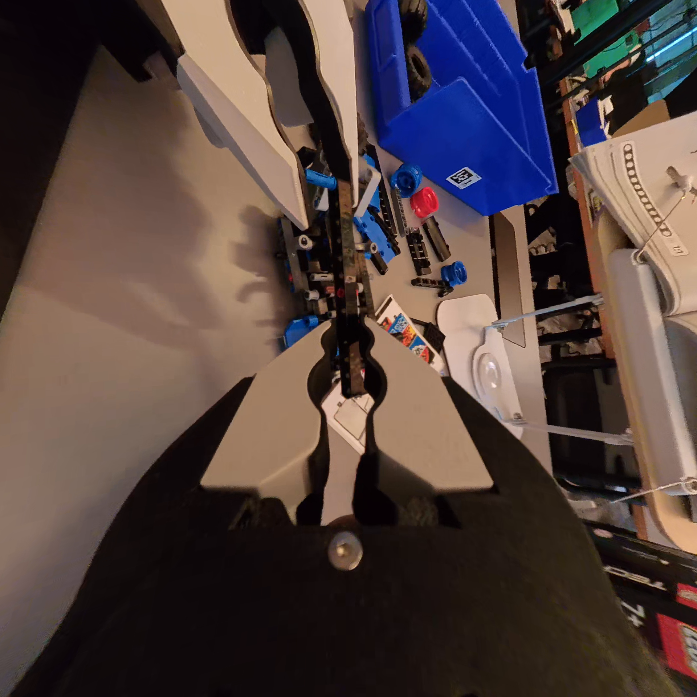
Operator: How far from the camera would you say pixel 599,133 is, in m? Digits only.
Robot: 1.7
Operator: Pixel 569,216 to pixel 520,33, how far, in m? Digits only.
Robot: 1.3
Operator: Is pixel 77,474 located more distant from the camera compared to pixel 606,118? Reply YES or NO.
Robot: NO.
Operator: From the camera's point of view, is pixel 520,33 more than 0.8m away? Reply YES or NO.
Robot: YES.
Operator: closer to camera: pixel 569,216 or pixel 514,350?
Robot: pixel 514,350
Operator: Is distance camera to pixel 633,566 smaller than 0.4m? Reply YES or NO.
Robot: YES.
